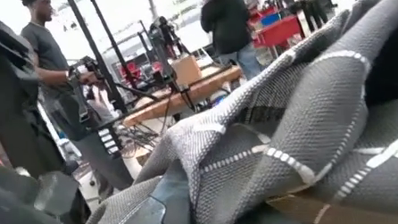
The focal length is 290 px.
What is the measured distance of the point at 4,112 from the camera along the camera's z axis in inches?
10.87

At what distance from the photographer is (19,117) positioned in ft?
0.921

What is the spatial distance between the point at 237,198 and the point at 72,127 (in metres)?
1.955

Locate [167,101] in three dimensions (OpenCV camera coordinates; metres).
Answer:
(-0.195, -0.058, 1.721)

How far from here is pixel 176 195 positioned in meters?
0.072

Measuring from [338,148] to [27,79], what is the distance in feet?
0.982

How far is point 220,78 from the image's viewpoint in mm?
1760

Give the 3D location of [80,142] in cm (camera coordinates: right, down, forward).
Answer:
(-81.4, 20.7, 188.9)

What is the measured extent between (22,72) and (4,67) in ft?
0.056

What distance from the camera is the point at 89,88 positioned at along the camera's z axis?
1837 mm

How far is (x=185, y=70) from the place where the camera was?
1893mm

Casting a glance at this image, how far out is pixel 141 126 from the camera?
5.876ft

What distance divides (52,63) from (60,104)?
14.12 inches

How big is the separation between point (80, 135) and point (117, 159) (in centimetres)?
34.4

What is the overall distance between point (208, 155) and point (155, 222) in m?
0.032

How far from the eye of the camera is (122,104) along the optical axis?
1.850 meters

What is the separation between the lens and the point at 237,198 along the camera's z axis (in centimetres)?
7.2

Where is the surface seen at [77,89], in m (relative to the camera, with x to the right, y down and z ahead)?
(-0.780, -0.144, 1.769)
